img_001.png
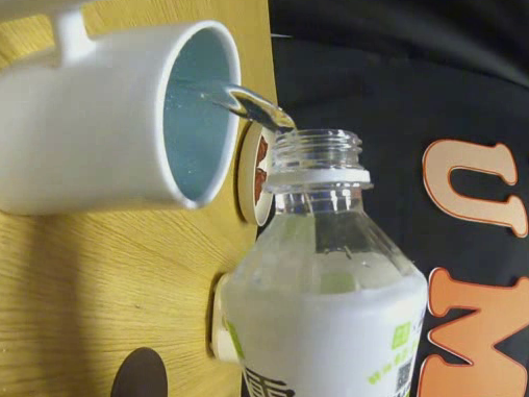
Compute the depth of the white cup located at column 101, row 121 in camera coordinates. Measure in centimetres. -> 6.0cm
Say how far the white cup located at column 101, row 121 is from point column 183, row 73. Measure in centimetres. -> 5.7cm
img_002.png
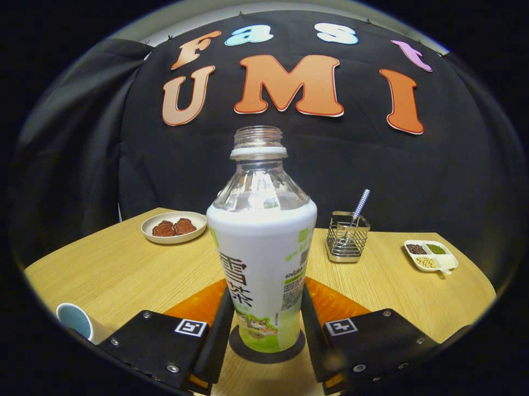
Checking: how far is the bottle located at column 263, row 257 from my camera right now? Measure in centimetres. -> 7.8cm
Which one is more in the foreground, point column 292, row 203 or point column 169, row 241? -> point column 292, row 203
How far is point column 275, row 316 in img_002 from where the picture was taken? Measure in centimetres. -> 9.4cm
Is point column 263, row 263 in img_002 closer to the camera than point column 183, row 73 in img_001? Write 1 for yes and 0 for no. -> 1
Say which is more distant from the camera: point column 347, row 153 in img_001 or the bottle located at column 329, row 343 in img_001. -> point column 347, row 153 in img_001
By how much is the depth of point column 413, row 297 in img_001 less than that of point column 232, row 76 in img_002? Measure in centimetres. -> 44.4cm
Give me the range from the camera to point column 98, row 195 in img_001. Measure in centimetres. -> 7.3cm
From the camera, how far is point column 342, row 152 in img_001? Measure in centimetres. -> 9.1cm
